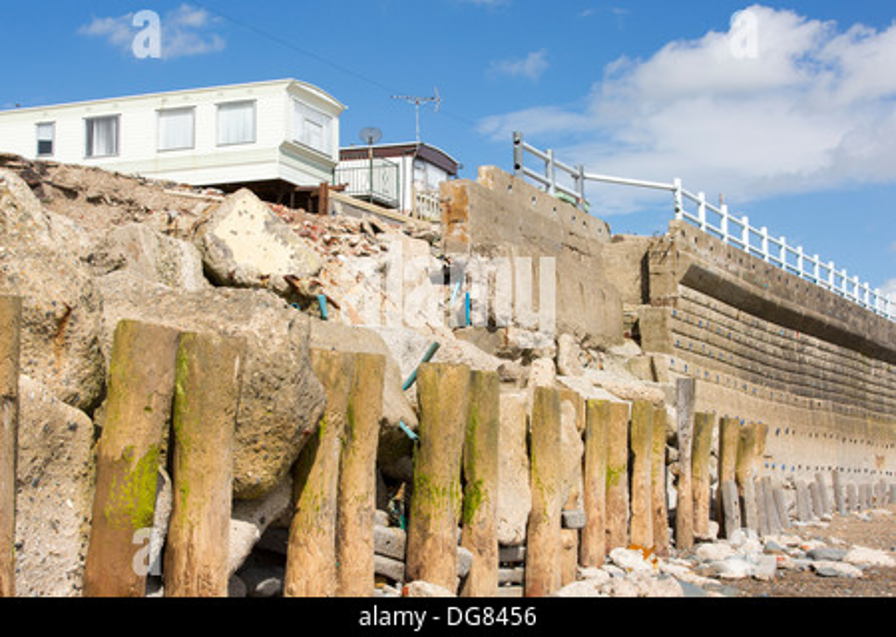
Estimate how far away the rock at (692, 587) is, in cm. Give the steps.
Edge pixels: (676, 580), (709, 595)
True size ≈ 28.6 cm
Size in the image = sqrt((709 - 676)^2 + (595 - 580)^2) = 36 px
Focal length ≈ 1030 px
Depth = focal length * true size / size in the image = 1030 * 28.6 / 36 = 818.3 cm
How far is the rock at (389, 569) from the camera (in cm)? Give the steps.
Edge pixels: (374, 563), (404, 573)
True size ≈ 20.6 cm
Size in the image = sqrt((404 - 374)^2 + (573 - 563)^2) = 32 px
Depth = focal length * true size / size in the image = 1030 * 20.6 / 32 = 663.1 cm
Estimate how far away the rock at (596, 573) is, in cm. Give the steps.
Edge pixels: (576, 576), (610, 574)
True size ≈ 28.0 cm
Size in the image = sqrt((610 - 576)^2 + (576 - 574)^2) = 34 px
Depth = focal length * true size / size in the image = 1030 * 28.0 / 34 = 848.2 cm
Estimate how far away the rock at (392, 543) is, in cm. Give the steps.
Edge pixels: (393, 527), (393, 558)
True size ≈ 20.6 cm
Size in the image = 558 - 527 = 31 px
Depth = focal length * true size / size in the image = 1030 * 20.6 / 31 = 684.5 cm
